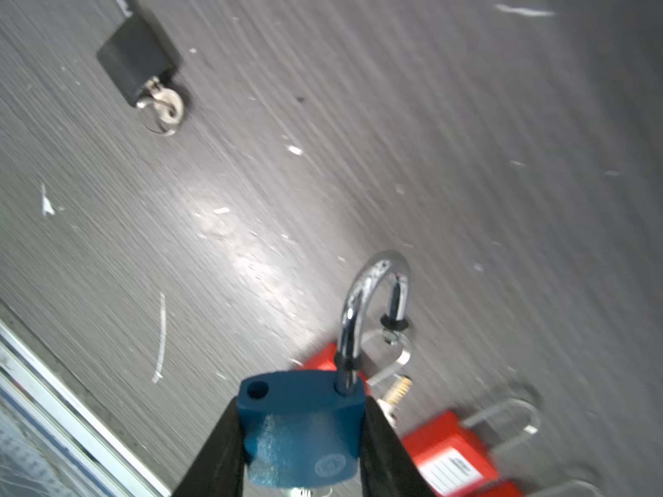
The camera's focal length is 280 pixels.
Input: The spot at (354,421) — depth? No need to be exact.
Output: The camera is 8 cm from the spot at (354,421).
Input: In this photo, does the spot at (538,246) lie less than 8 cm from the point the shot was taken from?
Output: No
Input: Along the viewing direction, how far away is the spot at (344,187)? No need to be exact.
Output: About 16 cm from the camera.
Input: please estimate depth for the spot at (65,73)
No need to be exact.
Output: The camera is 15 cm from the spot at (65,73).
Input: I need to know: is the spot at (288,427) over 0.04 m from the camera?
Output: Yes
